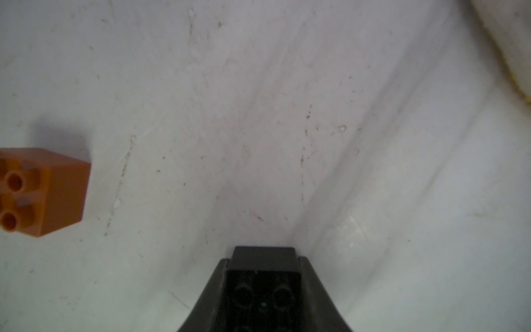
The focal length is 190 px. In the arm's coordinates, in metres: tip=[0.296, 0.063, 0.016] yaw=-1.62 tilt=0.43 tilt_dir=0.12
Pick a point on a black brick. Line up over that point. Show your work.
Black brick: pixel (263, 277)
Going straight down, the gripper lands at: (263, 268)
Error right in the image ≈ 0.001 m
Error up in the image ≈ 0.005 m (measured parallel to the ground, though from here the point appears below the landing spot)
Image right, in the arm's axes = (cos(yaw), sin(yaw)) = (cos(-1.62), sin(-1.62)) = (-0.049, -0.999)
Image up, in the arm's axes = (-sin(yaw), cos(yaw)) = (0.999, -0.049)
Move = error right * image right + error up * image up = 0.001 * (-0.049, -0.999) + 0.005 * (0.999, -0.049) = (0.005, -0.001) m
New position = tip + move = (0.296, 0.063) + (0.005, -0.001) = (0.301, 0.062) m
Distance to move = sqrt(0.005^2 + (-0.001)^2) = 0.005 m
Lined up before the move (within 0.02 m)? 0.005 < 0.02, so yes
